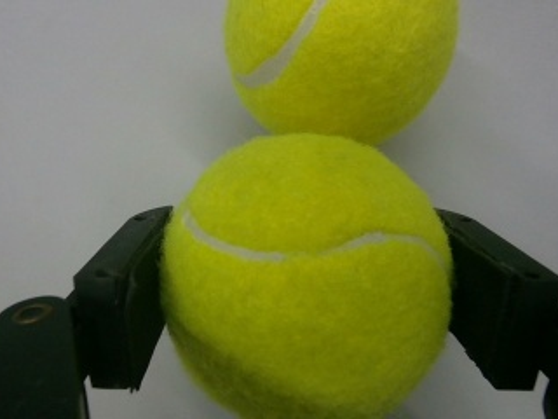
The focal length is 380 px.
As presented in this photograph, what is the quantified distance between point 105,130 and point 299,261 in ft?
0.384

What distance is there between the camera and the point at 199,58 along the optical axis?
15.4cm

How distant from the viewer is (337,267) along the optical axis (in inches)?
2.50

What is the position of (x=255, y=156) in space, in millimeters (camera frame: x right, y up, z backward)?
(-5, 11, -75)

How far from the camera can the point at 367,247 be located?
6.5cm

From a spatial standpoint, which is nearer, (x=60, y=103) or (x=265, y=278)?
(x=265, y=278)

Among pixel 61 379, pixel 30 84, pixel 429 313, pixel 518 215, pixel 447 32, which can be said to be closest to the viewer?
pixel 61 379

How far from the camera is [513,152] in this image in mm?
139

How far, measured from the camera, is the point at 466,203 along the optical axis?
0.440 feet

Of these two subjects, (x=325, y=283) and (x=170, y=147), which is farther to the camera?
(x=170, y=147)

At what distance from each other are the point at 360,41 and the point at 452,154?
2.86 inches

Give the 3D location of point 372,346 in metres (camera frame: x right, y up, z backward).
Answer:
(0.016, -0.023, -0.065)

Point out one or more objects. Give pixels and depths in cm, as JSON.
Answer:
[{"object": "yellow tennis ball", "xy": [307, 280], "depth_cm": 6.3}]

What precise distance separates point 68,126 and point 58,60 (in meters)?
0.033

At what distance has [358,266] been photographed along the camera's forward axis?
2.53 inches

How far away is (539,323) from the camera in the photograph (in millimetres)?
69

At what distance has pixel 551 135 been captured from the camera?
0.140 meters

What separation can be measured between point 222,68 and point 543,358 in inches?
5.40
